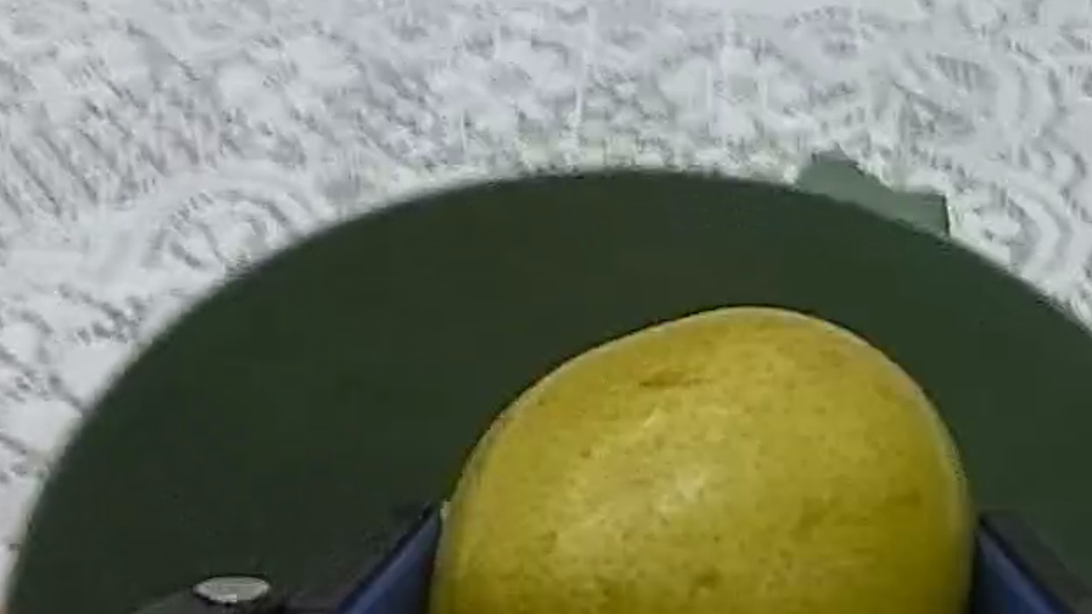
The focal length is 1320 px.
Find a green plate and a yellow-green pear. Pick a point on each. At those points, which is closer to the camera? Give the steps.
Green plate: at (309, 378), depth: about 24.7 cm
Yellow-green pear: at (700, 576), depth: about 11.2 cm
Depths: 11.2 < 24.7
Answer: yellow-green pear
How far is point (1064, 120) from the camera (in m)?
0.436
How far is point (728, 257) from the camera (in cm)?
25.8
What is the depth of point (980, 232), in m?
0.381
